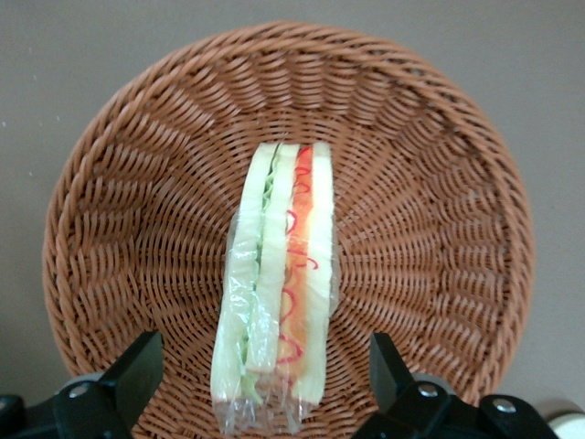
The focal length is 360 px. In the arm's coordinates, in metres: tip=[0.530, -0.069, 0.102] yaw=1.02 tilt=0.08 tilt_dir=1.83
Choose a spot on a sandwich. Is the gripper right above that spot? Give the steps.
Sandwich: at (280, 274)
Going straight down, the gripper lands at: (268, 337)
Offset right in the picture ≈ 0.006 m
Offset up in the picture ≈ 0.028 m
Picture right, in the arm's axes = (cos(yaw), sin(yaw)) = (cos(1.02), sin(1.02)) = (0.523, 0.852)
Picture up, in the arm's axes = (-sin(yaw), cos(yaw)) = (-0.852, 0.523)
Move = offset right · picture right + offset up · picture up = 0.006 · (0.523, 0.852) + 0.028 · (-0.852, 0.523) = (-0.021, 0.020) m
Goal = tip + move = (0.530, -0.069) + (-0.021, 0.020) = (0.509, -0.049) m
Distance to move = √((-0.021)² + 0.020²) = 0.029 m
Lined up (within 0.02 m)? 0.029 ≥ 0.02, so no
